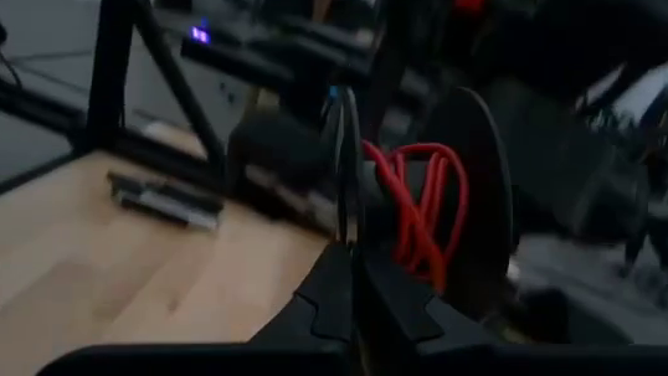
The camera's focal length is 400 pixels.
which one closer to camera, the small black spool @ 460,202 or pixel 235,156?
The small black spool @ 460,202
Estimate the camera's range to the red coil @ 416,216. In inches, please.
4.7 inches
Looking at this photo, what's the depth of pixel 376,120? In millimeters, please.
546 millimeters
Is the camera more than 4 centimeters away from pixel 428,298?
Yes
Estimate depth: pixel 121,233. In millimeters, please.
453 millimeters
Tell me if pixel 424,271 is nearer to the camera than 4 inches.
No
